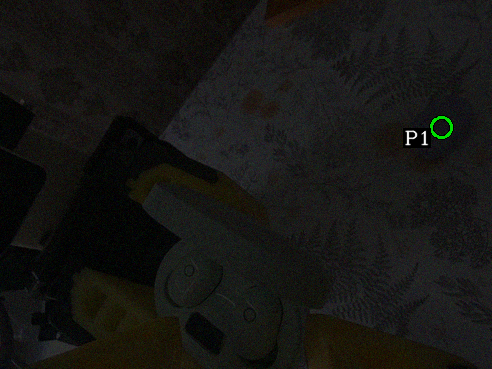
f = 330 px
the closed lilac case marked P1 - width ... 4.4 centimeters.
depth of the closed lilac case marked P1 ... 29.3 centimeters.
